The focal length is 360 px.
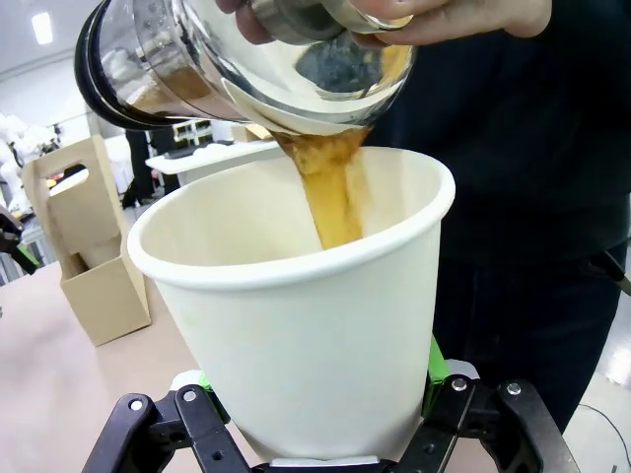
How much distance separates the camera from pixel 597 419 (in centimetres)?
86.7

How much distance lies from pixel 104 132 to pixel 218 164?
512.2 centimetres

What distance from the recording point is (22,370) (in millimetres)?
322

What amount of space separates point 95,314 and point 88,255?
114 mm

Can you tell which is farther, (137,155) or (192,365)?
(137,155)

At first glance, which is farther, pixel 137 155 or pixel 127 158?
pixel 127 158

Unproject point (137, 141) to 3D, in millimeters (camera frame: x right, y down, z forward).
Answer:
(-2261, -1315, 4057)

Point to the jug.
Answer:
(247, 59)

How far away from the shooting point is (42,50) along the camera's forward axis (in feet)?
12.34

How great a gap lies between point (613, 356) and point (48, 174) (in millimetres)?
1865

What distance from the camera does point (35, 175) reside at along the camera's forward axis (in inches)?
12.83

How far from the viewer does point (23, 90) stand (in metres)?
4.01

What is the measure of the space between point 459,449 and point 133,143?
478.9 centimetres

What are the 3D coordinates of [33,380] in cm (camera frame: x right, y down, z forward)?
(-33.0, 15.9, 30.4)

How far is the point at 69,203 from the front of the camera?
1.233 ft

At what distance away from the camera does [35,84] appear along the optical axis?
13.503ft

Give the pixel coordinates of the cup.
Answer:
(297, 326)

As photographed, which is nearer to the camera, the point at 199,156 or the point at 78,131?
the point at 199,156

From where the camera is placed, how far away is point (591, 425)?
2.819 feet
